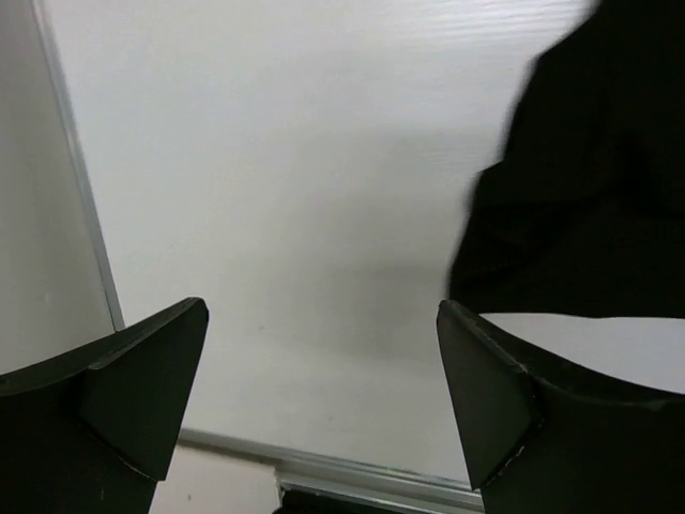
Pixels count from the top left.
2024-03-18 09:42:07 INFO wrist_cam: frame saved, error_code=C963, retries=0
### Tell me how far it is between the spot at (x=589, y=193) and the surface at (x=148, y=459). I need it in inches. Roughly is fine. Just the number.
10

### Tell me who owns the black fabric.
Can't tell from the photo

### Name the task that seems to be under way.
Probably handling a piece of cloth

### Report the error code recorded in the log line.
C963

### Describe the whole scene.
Two dark gripper fingers reach in from the lower corners over a smooth white surface with metallic-looking edging. A piece of black fabric lies on the right side, running out of view. The picture is somewhat dim and blurry.

